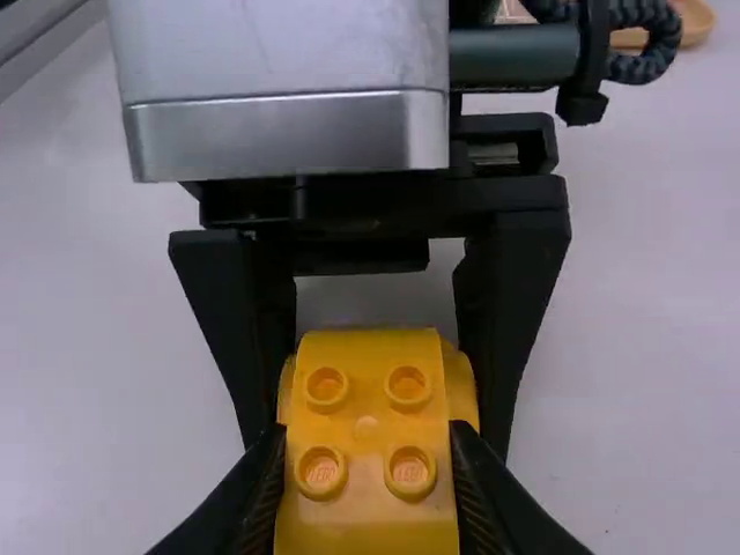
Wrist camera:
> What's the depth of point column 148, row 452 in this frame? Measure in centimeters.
14.7 cm
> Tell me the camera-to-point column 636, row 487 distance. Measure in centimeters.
13.5 cm
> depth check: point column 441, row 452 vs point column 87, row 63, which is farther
point column 87, row 63
